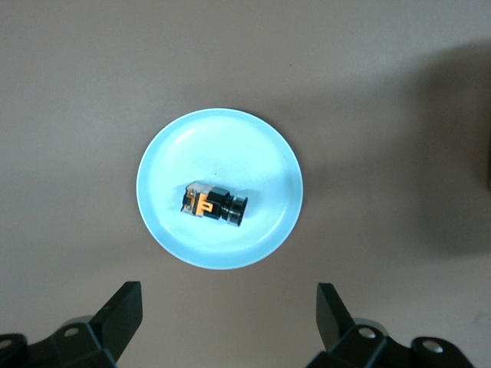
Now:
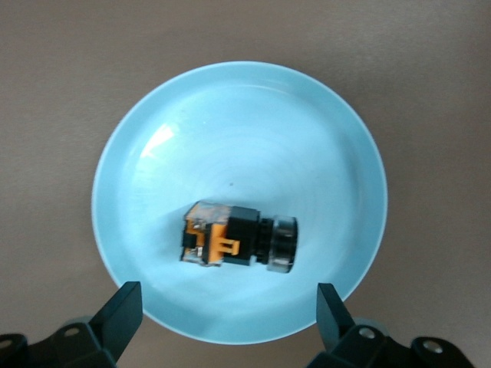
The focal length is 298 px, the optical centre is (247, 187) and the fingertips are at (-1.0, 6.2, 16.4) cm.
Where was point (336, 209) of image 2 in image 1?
[275, 196]
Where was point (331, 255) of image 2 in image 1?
[269, 223]
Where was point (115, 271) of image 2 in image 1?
[143, 215]
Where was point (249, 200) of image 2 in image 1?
[225, 184]
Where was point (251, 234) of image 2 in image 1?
[219, 202]
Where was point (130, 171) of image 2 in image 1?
[160, 159]
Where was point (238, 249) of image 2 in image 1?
[212, 209]
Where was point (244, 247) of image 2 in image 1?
[215, 208]
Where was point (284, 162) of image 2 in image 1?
[247, 165]
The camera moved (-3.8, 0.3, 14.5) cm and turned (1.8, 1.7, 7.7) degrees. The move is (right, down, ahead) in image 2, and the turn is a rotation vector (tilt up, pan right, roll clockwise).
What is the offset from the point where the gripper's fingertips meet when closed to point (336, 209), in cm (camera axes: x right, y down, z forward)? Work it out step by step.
In image 1: (275, 196)
Lens distortion: small
Without the rotation = (275, 196) rotated by (-1.8, -1.7, -7.7) degrees = (268, 202)
Disparity in x = 268 - 336 = -68 px
Pixels from centre = 268 - 247 = 21 px
Depth = (focal length · move right - pixels from centre · move ahead) / disparity = (298 · (-3.8) - 21 · 14.5) / (-68) = (-1132.4 - 304.5) / (-68) = -1436.9 / (-68) = 21.1 cm
Right of the camera = (x - centre x) · depth / focal length = (336 - 247) · 21.1 / 298 = 6.3 cm
Down from the camera = (y - centre y) · depth / focal length = (209 - 187) · 21.1 / 298 = 1.6 cm
From the fingertips = (right, down, depth) - fingertips = (6.3, 1.6, 21.1) - (-1.0, 6.2, 16.4) = (7.3, -4.6, 4.7) cm
Would the fingertips close on that exact spot? no
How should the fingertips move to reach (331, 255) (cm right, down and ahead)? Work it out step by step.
In image 1: (269, 223)
Lens distortion: small
Without the rotation = (269, 223) rotated by (-1.8, -1.7, -7.7) degrees = (265, 230)
Disparity in x = 265 - 331 = -66 px
Pixels from centre = 265 - 247 = 18 px
Depth = (focal length · move right - pixels from centre · move ahead) / disparity = (298 · (-3.8) - 18 · 14.5) / (-66) = (-1132.4 - 261) / (-66) = -1393.4 / (-66) = 21.1 cm
Right of the camera = (x - centre x) · depth / focal length = (331 - 247) · 21.1 / 298 = 5.9 cm
Down from the camera = (y - centre y) · depth / focal length = (255 - 187) · 21.1 / 298 = 4.8 cm
From the fingertips = (right, down, depth) - fingertips = (5.9, 4.8, 21.1) - (-1.0, 6.2, 16.4) = (6.9, -1.4, 4.7) cm
Would the fingertips close on that exact spot? no
